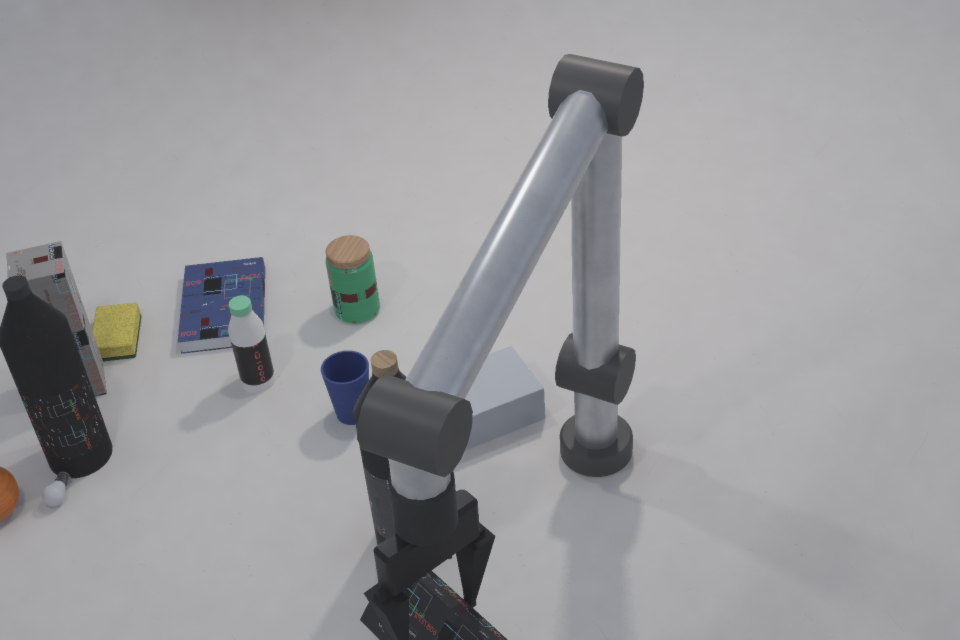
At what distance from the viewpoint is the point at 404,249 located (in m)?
2.148

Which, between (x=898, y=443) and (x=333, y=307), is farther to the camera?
(x=333, y=307)

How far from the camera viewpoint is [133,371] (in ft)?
6.478

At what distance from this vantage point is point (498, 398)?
180.1cm

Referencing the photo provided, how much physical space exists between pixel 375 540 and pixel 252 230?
0.702m

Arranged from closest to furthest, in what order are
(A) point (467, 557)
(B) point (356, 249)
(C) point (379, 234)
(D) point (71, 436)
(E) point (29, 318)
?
(A) point (467, 557), (E) point (29, 318), (D) point (71, 436), (B) point (356, 249), (C) point (379, 234)

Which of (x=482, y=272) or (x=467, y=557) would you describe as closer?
(x=482, y=272)

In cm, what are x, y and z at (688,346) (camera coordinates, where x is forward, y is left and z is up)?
(194.0, -30.1, -3.8)

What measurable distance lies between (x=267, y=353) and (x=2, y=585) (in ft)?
1.524

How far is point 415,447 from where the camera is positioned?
3.890 feet

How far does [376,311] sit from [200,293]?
0.277 meters

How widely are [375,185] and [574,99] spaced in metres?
0.928

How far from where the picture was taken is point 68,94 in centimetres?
256.6

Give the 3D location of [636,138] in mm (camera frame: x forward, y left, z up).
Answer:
(2338, -273, 316)

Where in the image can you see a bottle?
(52,382)

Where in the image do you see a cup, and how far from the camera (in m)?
(345, 381), 1.873 m

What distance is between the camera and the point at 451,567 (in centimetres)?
167.1

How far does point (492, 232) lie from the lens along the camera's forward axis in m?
1.314

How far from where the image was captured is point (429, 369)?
4.015 ft
